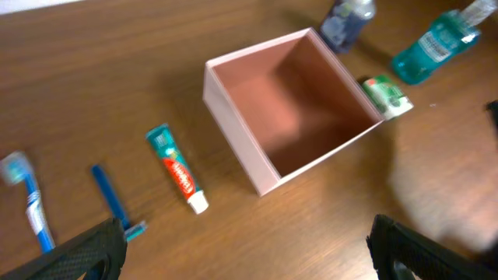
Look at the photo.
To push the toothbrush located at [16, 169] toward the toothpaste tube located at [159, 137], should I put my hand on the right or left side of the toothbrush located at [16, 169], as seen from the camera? left
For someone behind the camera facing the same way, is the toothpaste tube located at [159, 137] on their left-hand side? yes
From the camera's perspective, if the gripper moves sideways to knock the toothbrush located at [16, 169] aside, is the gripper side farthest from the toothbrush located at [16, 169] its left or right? right
